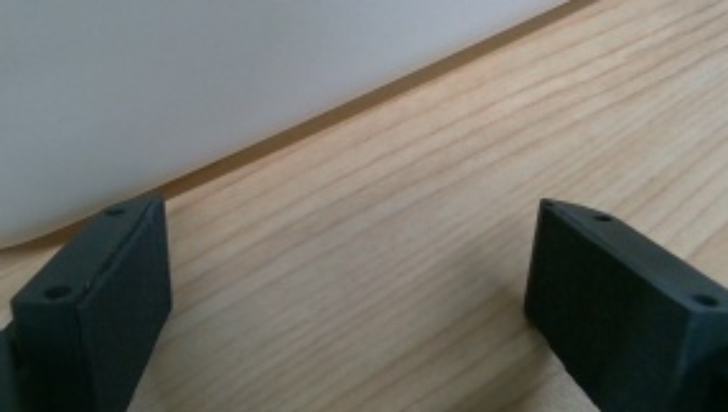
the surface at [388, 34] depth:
10.7 cm
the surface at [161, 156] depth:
9.5 cm
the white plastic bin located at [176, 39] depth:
7.8 cm
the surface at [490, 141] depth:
12.9 cm
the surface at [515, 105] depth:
13.5 cm
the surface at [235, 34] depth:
8.4 cm
